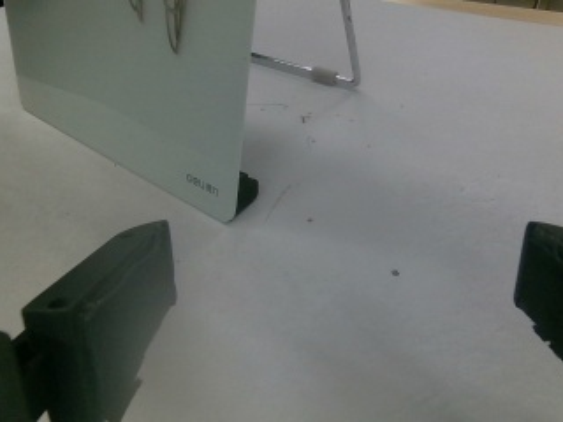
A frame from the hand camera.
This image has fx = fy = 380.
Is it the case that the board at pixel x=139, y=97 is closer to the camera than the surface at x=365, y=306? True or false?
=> false
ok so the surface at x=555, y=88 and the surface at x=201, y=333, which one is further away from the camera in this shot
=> the surface at x=555, y=88
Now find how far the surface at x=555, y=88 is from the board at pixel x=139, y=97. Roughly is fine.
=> 26 cm
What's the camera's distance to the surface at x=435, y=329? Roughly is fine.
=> 13 cm
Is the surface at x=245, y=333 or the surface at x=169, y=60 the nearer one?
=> the surface at x=245, y=333
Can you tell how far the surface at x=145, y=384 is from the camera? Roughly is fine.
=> 13 cm
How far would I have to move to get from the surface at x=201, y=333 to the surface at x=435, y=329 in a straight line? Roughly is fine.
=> 8 cm
